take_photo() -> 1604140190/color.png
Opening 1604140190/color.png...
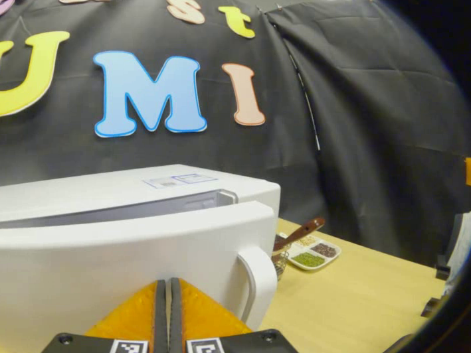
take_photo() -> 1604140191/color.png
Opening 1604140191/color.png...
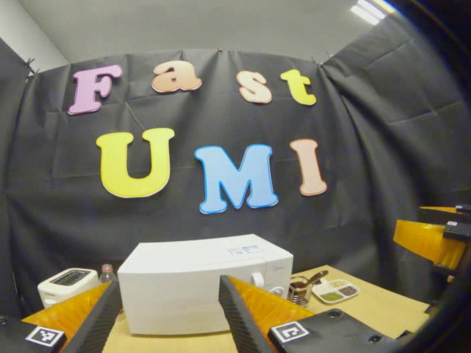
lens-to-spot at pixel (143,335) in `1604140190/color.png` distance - 6.3 cm
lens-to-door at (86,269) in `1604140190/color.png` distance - 9.5 cm
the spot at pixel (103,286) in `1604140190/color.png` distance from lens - 10.2 cm
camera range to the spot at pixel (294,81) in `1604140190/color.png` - 105.5 cm
